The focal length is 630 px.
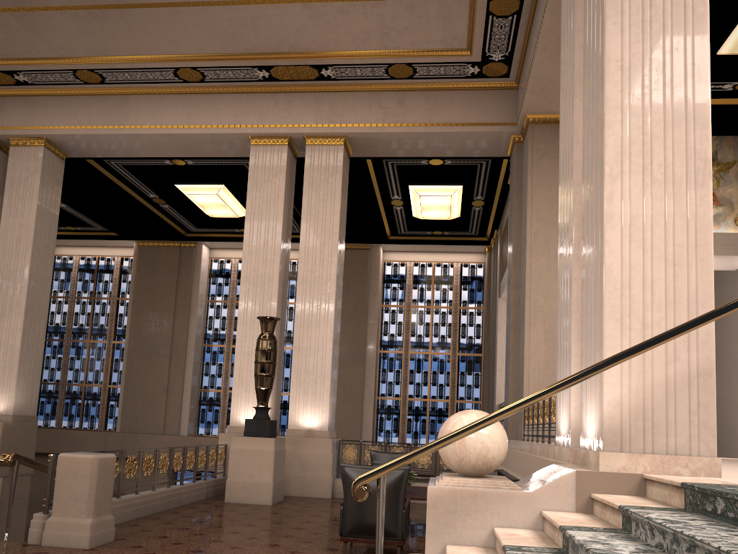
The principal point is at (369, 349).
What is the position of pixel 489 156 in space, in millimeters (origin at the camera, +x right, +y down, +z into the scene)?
(2278, -3640, 11981)

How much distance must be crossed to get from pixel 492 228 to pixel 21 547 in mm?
13306

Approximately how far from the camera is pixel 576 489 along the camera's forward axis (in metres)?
4.06

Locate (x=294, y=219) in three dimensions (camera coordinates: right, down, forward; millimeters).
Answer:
(-1961, -3423, 16696)

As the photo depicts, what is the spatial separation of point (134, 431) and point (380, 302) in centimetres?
794

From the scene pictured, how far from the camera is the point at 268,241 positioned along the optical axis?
37.2ft

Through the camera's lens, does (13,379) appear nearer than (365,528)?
No

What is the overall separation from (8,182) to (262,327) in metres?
6.40

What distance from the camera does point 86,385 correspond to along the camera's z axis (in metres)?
19.2

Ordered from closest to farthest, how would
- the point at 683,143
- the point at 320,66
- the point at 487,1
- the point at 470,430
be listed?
the point at 470,430
the point at 683,143
the point at 487,1
the point at 320,66

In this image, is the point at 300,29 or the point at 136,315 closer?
the point at 300,29

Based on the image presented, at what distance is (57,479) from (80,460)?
27cm

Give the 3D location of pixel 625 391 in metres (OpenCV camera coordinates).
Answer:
(1.66, 0.27, 4.13)

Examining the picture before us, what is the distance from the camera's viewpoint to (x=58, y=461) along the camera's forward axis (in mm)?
5717

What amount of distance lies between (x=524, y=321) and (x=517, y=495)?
6.28m

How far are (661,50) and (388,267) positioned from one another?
14.3 m

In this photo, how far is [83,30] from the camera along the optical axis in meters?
10.3

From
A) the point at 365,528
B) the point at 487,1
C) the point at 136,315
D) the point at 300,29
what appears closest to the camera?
the point at 365,528

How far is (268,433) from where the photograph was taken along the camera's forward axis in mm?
9411

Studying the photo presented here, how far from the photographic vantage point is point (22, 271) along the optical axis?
1182 cm

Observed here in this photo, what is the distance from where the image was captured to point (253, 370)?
1108cm

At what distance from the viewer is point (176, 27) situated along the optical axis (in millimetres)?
10075

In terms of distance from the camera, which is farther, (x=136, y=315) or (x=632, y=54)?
(x=136, y=315)
